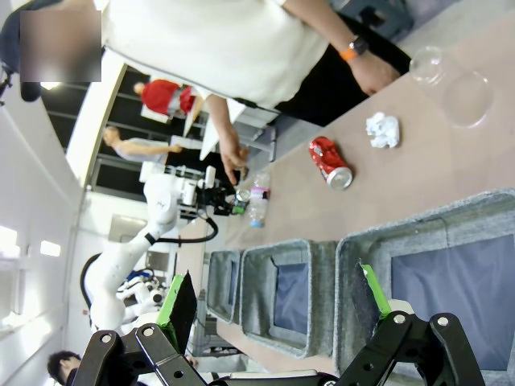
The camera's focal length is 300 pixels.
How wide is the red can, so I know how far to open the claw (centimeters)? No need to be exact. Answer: roughly 5 centimetres
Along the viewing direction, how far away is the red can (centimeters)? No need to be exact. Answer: roughly 53 centimetres
